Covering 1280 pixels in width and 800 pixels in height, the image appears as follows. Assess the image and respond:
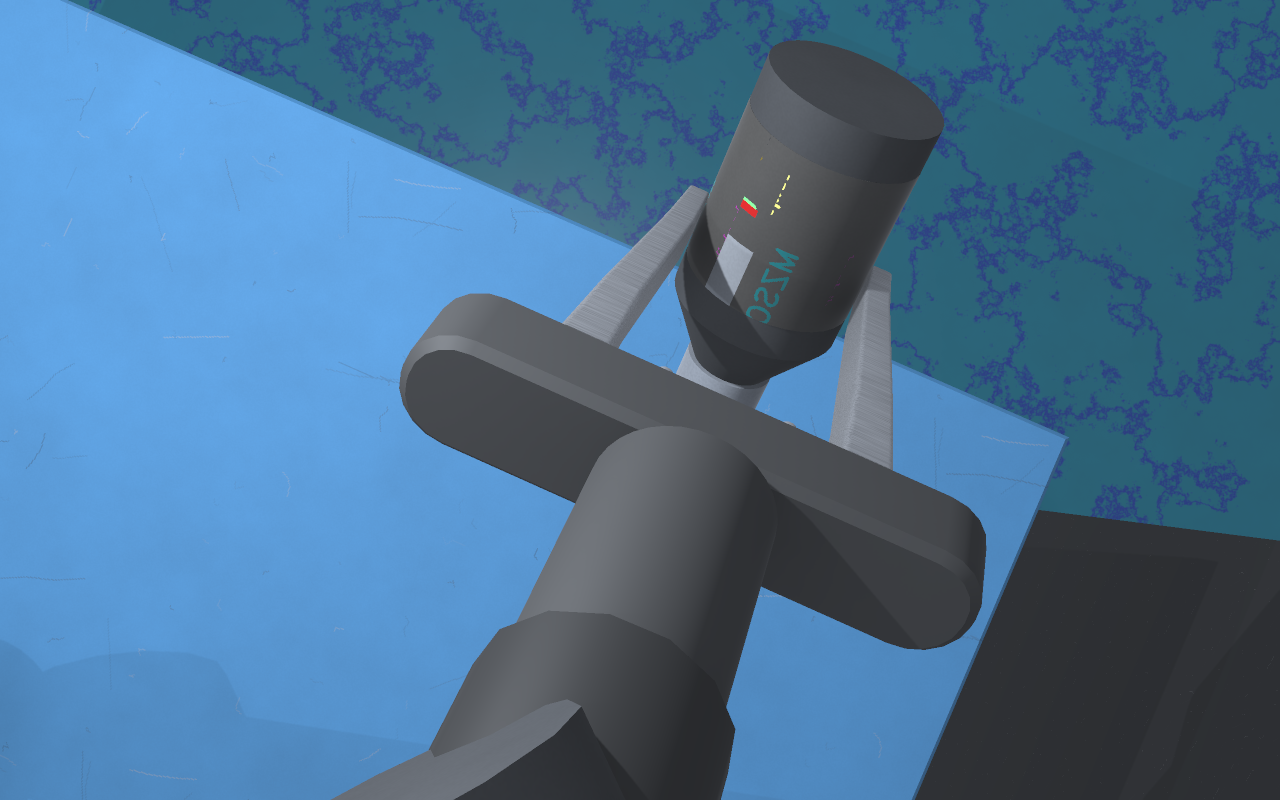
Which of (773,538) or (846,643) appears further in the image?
(846,643)

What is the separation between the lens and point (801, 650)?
29.10 inches

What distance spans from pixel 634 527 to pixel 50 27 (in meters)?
0.58

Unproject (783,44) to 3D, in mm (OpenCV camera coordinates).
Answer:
(44, -108, 442)

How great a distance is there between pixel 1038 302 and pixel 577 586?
1.27 metres

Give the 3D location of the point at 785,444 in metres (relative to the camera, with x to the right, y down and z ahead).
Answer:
(0.035, 0.011, 0.354)

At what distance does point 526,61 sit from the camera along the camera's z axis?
149.3 centimetres

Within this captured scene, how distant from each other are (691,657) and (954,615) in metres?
0.09

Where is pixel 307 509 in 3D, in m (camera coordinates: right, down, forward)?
(-0.170, 0.056, 0.742)

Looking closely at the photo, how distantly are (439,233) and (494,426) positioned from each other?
41.0 centimetres

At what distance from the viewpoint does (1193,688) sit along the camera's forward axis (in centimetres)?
89.4

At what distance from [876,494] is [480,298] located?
109 mm

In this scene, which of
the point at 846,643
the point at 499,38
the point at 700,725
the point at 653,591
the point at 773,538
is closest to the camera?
the point at 700,725

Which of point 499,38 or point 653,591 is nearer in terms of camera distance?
point 653,591

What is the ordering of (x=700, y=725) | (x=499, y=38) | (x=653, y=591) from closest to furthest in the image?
(x=700, y=725)
(x=653, y=591)
(x=499, y=38)

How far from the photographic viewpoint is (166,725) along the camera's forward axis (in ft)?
2.42

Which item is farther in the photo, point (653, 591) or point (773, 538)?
point (773, 538)

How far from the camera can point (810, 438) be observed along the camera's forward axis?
0.36 meters

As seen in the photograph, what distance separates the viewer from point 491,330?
13.79 inches

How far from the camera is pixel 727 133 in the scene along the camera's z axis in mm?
1490

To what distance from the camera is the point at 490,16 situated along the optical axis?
1495 mm

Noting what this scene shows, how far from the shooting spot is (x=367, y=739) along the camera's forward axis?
737 mm

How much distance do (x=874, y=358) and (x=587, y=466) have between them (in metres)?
0.10
